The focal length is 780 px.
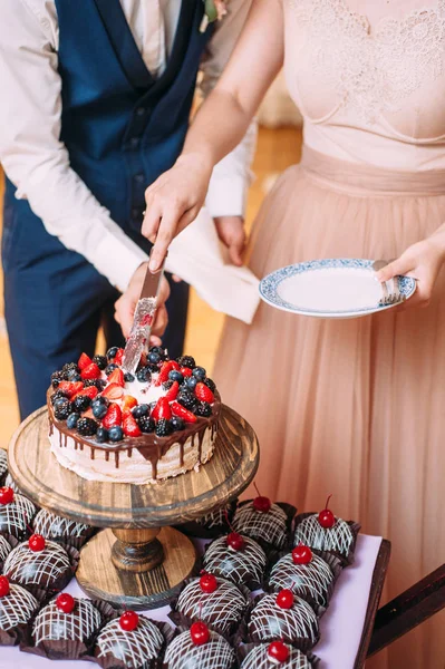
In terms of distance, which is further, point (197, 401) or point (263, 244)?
point (263, 244)

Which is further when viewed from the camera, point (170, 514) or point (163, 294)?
point (163, 294)

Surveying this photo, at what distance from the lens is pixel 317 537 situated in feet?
4.41

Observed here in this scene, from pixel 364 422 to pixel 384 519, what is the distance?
0.78 ft

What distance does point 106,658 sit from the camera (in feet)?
3.55

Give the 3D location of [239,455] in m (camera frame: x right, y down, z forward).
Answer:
(0.03, 0.19, 1.25)

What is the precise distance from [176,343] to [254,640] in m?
1.23

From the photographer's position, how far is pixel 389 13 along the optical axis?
1.53 meters

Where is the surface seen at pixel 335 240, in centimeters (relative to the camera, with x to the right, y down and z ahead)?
(25, -21, 174)

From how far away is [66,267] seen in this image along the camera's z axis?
1.92m

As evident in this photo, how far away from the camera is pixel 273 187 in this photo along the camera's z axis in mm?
1910

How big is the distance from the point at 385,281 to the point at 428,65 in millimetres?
445

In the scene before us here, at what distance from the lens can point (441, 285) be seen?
5.57 feet

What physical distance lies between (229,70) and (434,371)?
2.63ft

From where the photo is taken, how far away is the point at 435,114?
1540mm

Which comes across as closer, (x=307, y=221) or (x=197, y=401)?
(x=197, y=401)

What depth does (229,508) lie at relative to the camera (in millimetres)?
1437

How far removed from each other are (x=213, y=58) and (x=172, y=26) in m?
0.23

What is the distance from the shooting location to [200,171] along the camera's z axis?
1.53m

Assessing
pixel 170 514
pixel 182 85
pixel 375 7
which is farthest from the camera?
pixel 182 85

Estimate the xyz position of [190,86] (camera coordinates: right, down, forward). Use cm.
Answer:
(-8, -61, 191)

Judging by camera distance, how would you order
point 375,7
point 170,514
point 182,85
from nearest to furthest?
point 170,514 < point 375,7 < point 182,85

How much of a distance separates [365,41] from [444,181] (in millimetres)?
334
